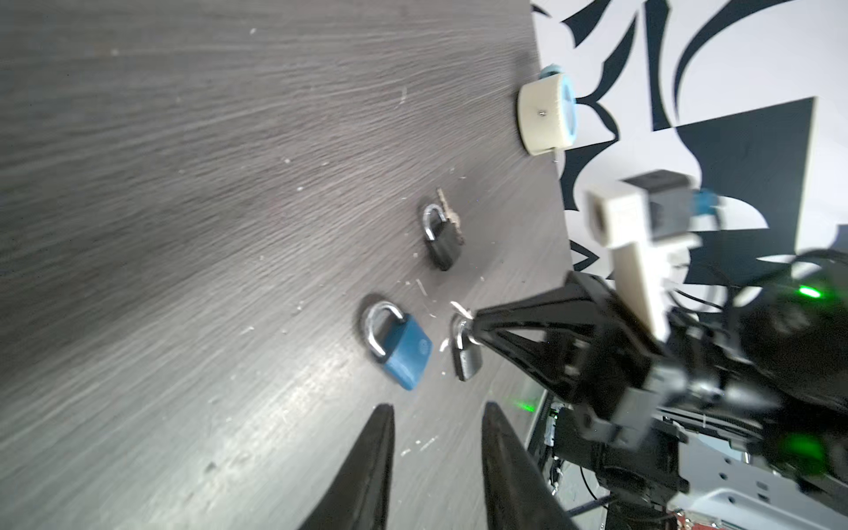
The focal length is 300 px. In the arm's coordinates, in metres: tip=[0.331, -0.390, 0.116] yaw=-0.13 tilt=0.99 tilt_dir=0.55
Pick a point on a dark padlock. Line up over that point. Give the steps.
Dark padlock: at (440, 232)
Going straight down, the gripper lands at: (289, 369)
Offset right in the picture ≈ 0.112 m
Offset up in the picture ≈ 0.079 m
Picture right, in the arm's axes = (cos(yaw), sin(yaw)) = (cos(-0.13), sin(-0.13)) = (0.992, -0.130)
Picture up, in the arm's axes = (-sin(yaw), cos(yaw)) = (0.130, 0.992)
Move = offset right × picture right + offset up × picture up = 0.112 × (0.992, -0.130) + 0.079 × (0.130, 0.992) = (0.121, 0.064) m
New position = tip + move = (0.331, -0.390) + (0.121, 0.064) = (0.452, -0.326) m
Distance to move = √(0.121² + 0.064²) = 0.137 m
Lined up before moving (within 0.02 m)? 0.137 ≥ 0.02, so no
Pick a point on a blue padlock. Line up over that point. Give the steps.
Blue padlock: at (404, 350)
Going straight down, the gripper lands at: (289, 369)
Offset right in the picture ≈ 0.072 m
Offset up in the picture ≈ -0.001 m
Picture right, in the arm's axes = (cos(yaw), sin(yaw)) = (cos(-0.13), sin(-0.13)) = (0.992, -0.130)
Picture up, in the arm's axes = (-sin(yaw), cos(yaw)) = (0.130, 0.992)
Move = offset right × picture right + offset up × picture up = 0.072 × (0.992, -0.130) + (-0.001) × (0.130, 0.992) = (0.071, -0.010) m
New position = tip + move = (0.331, -0.390) + (0.071, -0.010) = (0.402, -0.400) m
Distance to move = √(0.071² + (-0.010)²) = 0.072 m
Lined up before moving (within 0.02 m)? 0.072 ≥ 0.02, so no
